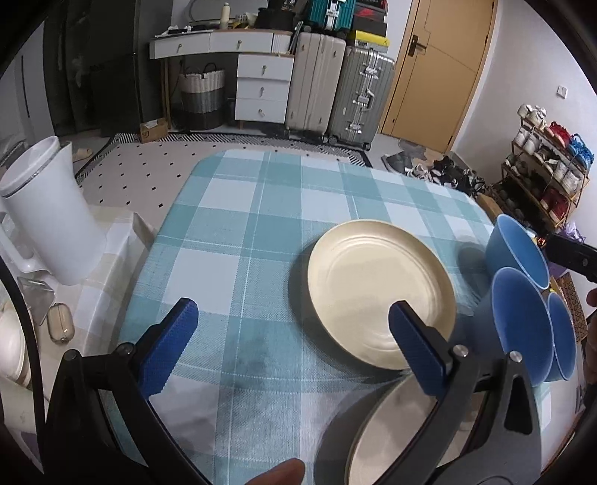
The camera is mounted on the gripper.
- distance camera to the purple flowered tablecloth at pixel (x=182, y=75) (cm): Not found.
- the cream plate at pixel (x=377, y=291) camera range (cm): 28
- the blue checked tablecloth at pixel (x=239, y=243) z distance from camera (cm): 31
